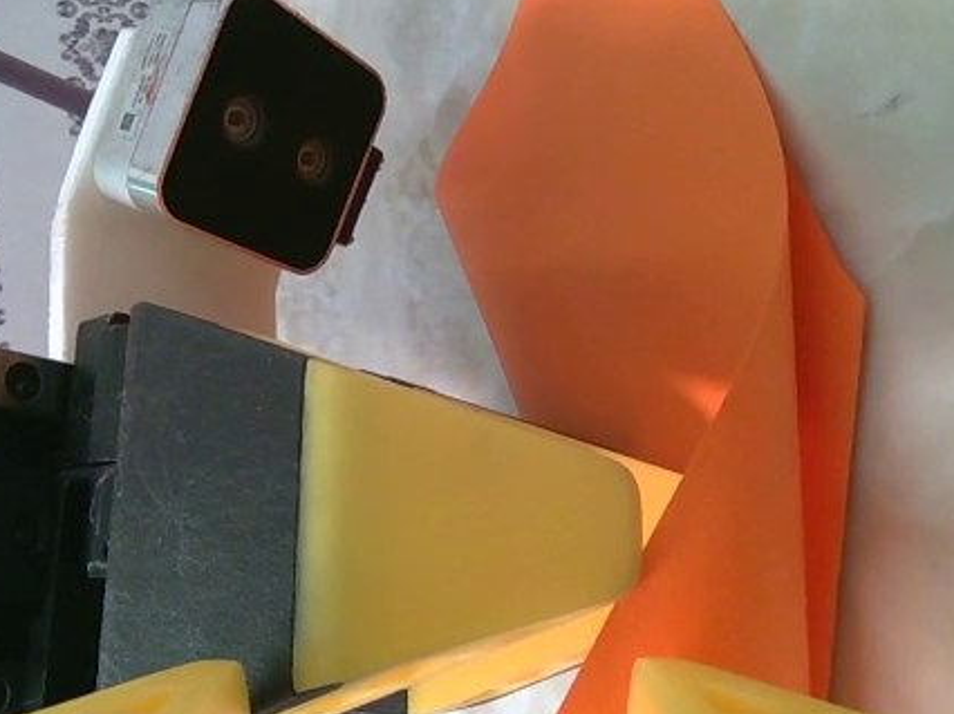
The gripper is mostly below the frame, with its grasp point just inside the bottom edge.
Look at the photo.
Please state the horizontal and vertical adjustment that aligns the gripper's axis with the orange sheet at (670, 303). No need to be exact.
Right by 0.04 m, up by 0.02 m.
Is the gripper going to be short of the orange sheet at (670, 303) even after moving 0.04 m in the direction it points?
Yes.
